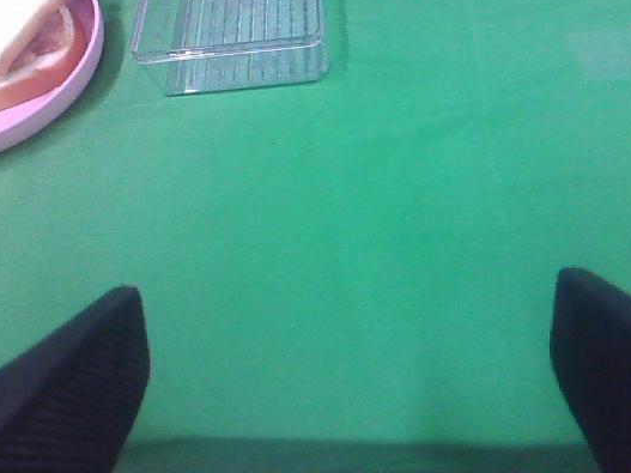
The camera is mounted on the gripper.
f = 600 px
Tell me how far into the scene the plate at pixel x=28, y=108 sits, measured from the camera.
446 millimeters.
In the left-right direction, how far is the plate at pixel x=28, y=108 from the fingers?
Left by 223 millimeters.
